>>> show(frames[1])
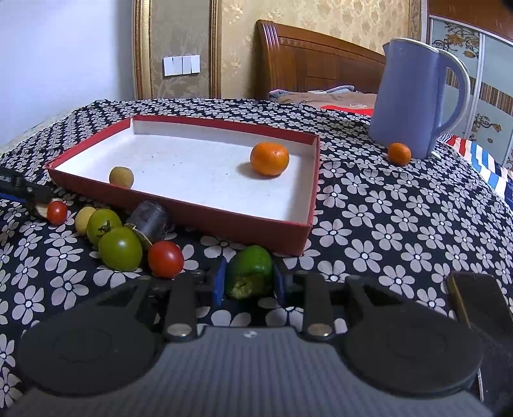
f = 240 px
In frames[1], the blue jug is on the right.
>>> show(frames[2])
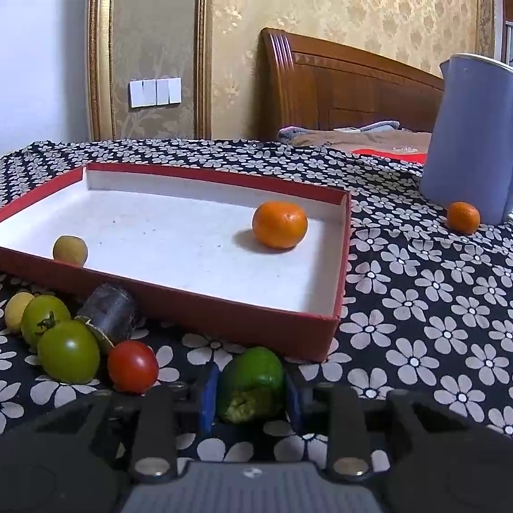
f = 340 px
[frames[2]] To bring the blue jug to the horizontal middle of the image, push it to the left.
